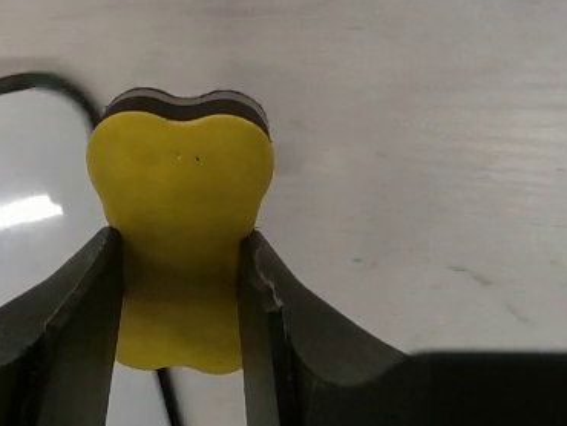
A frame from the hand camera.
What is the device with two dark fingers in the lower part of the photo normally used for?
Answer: It is normally used to grasp and hold objects.
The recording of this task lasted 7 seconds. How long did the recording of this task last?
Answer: 7 seconds
camera-to-pixel (55, 36) minus camera-to-yellow eraser @ (180, 201) (millimeters)? Reply in plain English.
Answer: 86 millimetres, approximately.
Ranking pixel (518, 57) and pixel (209, 242) by distance from the camera, which comes out farther? Reply in plain English.
Answer: My answer is pixel (518, 57).
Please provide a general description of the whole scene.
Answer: A yellow object with dark and grey layers behind it is held between the two dark fingers of a gripper. Beneath it is a pale surface with faint streaks and a few dark marks. On the left lies part of a smooth white item with a black edge and a bright reflection.
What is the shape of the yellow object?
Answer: Bone-like, with a narrower middle
